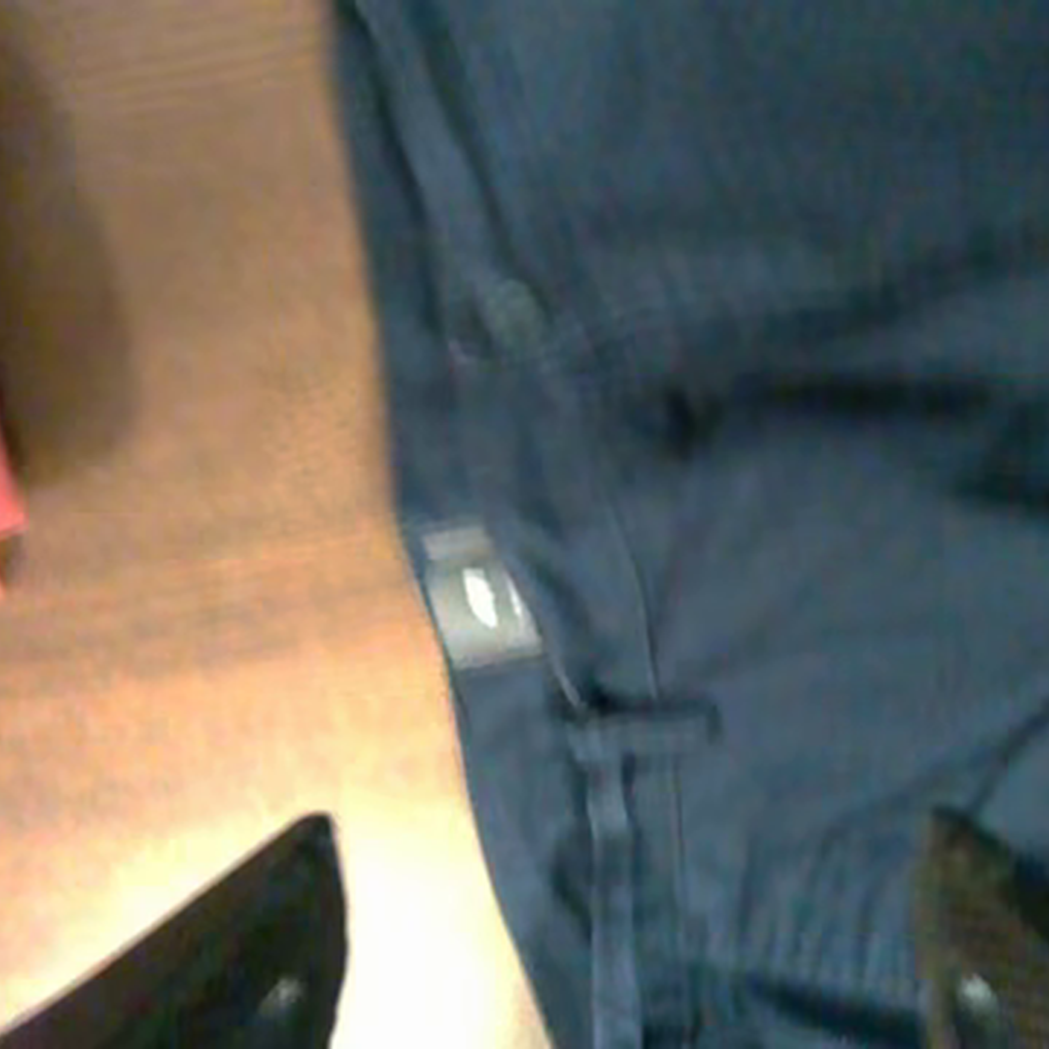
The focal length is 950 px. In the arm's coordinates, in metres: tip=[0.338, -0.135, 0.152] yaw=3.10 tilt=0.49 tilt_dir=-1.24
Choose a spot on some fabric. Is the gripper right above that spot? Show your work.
Fabric: at (974, 336)
Going straight down, the gripper lands at: (751, 651)
Error right in the image ≈ 0.057 m
Error up in the image ≈ 0.083 m
Image right, in the arm's axes = (cos(yaw), sin(yaw)) = (cos(3.10), sin(3.10)) = (-0.999, 0.042)
Image up, in the arm's axes = (-sin(yaw), cos(yaw)) = (-0.042, -0.999)
Move = error right × image right + error up × image up = 0.057 × (-0.999, 0.042) + 0.083 × (-0.042, -0.999) = (-0.060, -0.081) m
Goal = tip + move = (0.338, -0.135) + (-0.060, -0.081) = (0.278, -0.216) m
Length of the move = √((-0.060)² + (-0.081)²) = 0.101 m
Lined up (within 0.02 m)? 0.101 ≥ 0.02, so no
